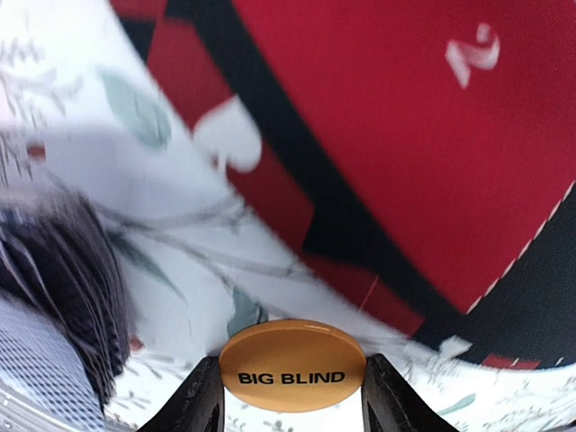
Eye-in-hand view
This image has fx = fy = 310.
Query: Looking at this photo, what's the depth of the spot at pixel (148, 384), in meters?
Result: 0.101 m.
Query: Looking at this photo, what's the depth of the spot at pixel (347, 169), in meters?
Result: 0.064 m.
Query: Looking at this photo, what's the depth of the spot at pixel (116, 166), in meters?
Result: 0.064 m.
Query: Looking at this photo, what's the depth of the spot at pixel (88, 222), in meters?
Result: 0.061 m.
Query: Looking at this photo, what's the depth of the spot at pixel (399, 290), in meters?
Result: 0.077 m.
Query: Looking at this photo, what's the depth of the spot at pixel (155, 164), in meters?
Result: 0.064 m.
